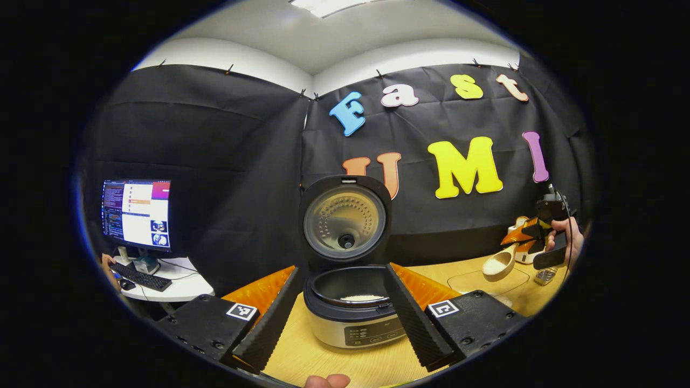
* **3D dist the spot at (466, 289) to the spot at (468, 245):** 30.8 cm
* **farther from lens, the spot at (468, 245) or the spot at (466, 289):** the spot at (468, 245)
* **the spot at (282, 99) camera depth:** 95.0 cm
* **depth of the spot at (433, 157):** 69.3 cm
